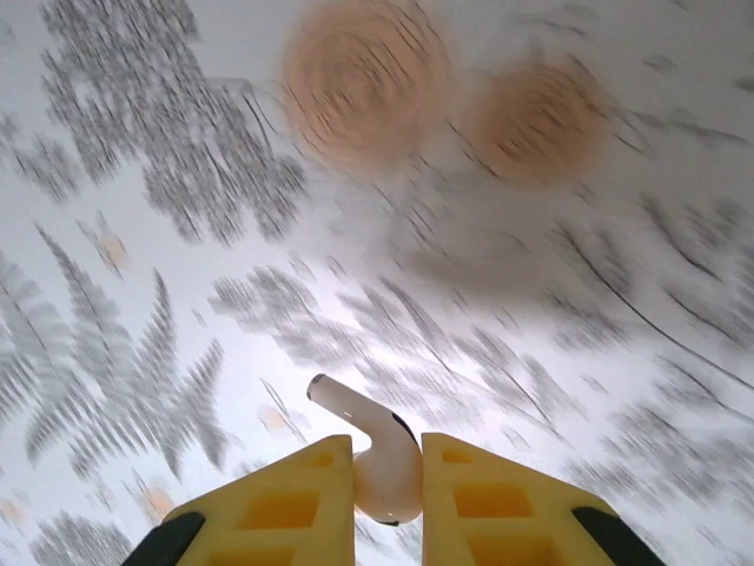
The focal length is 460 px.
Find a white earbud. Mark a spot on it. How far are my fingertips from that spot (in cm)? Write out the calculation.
Where the fingertips would meet: at (386, 458), depth ≈ 9.3 cm
White earbud: at (354, 415), depth ≈ 9.8 cm
Forward = object depth - fingertip depth = 9.8 - 9.3 = 0.5 cm
Right of the fingertips ≈ -0.7 cm
Down from the fingertips ≈ -0.7 cm
Total distance = sqrt(forward^2 + right^2 + down^2) = sqrt(0.5^2 + (-0.7)^2 + (-0.7)^2) = 1.1 cm
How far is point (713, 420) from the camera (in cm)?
11.9
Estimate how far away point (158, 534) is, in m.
0.059
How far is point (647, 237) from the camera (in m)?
0.109
